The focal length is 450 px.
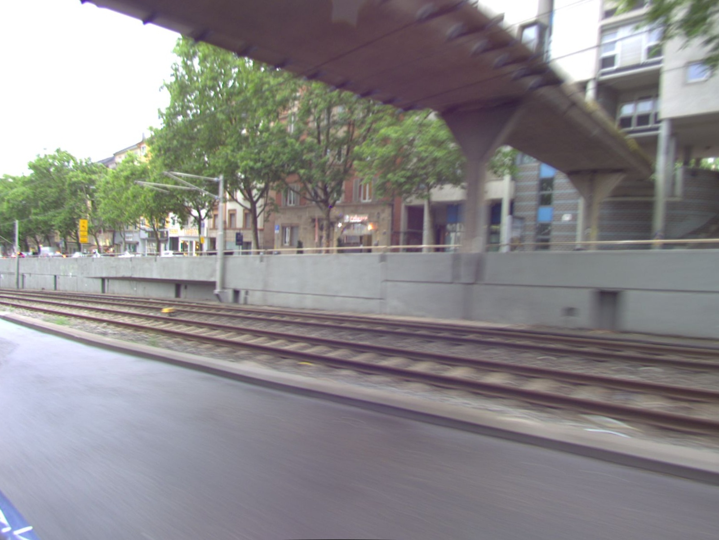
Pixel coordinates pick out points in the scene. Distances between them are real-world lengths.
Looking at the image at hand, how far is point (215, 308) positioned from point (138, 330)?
234 inches

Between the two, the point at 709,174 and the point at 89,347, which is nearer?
the point at 89,347

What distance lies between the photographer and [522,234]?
21.7m

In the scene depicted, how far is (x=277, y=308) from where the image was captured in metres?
18.3

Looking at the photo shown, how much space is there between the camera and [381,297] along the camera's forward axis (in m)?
14.8

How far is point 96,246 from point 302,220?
45.1 m

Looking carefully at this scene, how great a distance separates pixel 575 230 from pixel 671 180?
530cm

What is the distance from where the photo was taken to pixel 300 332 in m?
12.4

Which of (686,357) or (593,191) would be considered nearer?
(686,357)

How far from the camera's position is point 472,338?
1079 cm

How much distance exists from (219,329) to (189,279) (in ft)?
33.6

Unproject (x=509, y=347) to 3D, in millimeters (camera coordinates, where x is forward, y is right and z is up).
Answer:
(8837, 2901, -1457)

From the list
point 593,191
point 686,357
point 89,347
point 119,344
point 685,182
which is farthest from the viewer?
point 685,182

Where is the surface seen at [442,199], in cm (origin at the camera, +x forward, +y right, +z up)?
(3258, 597, 497)

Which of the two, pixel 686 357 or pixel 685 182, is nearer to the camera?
pixel 686 357

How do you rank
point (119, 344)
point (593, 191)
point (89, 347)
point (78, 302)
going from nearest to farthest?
1. point (89, 347)
2. point (119, 344)
3. point (593, 191)
4. point (78, 302)

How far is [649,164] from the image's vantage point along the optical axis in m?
22.2

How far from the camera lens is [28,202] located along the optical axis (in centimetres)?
6967

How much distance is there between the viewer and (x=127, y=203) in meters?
45.4

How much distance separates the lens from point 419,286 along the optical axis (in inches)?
547

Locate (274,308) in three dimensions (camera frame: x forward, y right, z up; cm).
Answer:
(1838, -350, -152)

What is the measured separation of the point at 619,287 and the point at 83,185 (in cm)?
7708

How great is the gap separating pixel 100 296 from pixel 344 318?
24.5m
